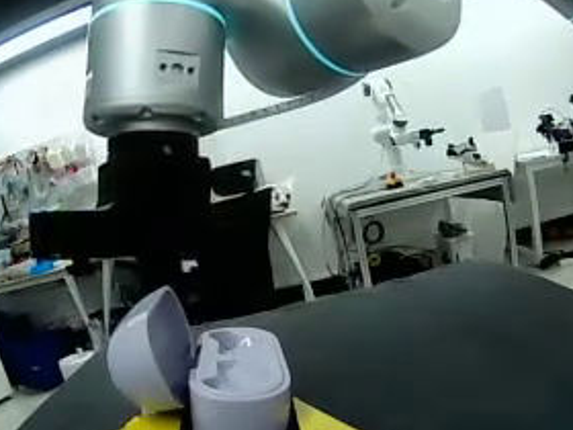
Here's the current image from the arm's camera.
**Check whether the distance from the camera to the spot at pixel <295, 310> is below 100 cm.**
yes

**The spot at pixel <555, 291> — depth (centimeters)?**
about 47.1 cm

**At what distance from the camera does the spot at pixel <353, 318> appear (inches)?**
about 22.5 in

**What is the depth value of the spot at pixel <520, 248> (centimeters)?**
about 299.4 cm

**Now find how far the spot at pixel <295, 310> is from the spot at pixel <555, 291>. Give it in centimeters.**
about 38.9 cm

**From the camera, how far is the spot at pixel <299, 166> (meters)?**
about 3.077 m

